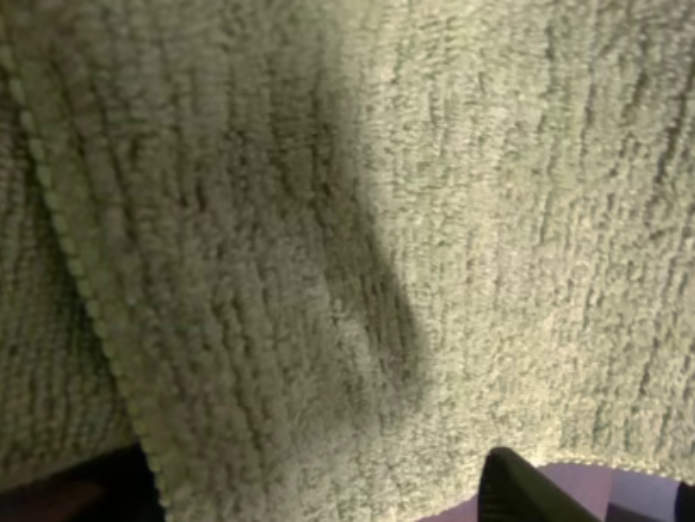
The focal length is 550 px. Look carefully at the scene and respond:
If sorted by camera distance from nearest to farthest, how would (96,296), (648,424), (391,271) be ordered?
(96,296) → (391,271) → (648,424)

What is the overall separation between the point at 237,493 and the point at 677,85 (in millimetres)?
100

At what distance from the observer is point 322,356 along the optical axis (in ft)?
0.287

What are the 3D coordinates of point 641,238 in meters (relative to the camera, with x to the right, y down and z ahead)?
(0.059, -0.004, 0.113)

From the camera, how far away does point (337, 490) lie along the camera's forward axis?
9.5cm

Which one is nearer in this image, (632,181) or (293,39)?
(293,39)

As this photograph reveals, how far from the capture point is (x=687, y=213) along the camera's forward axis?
0.359 ft

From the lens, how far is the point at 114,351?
0.207 feet

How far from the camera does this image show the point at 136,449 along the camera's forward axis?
0.235 ft

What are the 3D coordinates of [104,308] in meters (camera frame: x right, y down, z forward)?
(-0.027, 0.005, 0.061)

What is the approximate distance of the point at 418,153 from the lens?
89mm

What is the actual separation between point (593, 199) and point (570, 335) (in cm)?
3.1

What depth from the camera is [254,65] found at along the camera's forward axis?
0.224 ft

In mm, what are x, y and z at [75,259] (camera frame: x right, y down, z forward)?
(-30, 0, 60)

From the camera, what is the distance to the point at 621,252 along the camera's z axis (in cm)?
11.5

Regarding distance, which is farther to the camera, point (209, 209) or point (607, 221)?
point (607, 221)

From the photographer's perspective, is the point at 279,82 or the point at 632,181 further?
the point at 632,181

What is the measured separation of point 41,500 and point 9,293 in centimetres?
2.6

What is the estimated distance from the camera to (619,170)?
0.107 metres

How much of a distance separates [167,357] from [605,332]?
0.320ft

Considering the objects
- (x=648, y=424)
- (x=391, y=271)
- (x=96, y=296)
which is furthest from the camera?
(x=648, y=424)

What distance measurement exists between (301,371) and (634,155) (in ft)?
0.244

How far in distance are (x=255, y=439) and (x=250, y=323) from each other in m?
0.018
